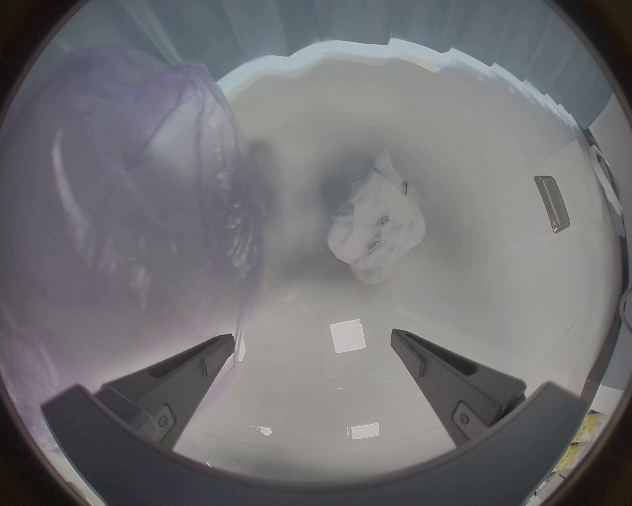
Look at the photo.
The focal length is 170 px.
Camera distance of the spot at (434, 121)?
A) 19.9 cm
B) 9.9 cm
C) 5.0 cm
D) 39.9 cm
A
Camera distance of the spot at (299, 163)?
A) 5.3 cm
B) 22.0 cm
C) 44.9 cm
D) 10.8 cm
B
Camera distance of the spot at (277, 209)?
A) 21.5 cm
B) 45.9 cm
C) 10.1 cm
A
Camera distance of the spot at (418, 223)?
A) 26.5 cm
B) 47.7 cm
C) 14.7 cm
C
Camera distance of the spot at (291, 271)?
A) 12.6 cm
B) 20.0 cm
B
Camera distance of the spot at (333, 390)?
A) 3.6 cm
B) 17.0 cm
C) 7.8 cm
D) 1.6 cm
B
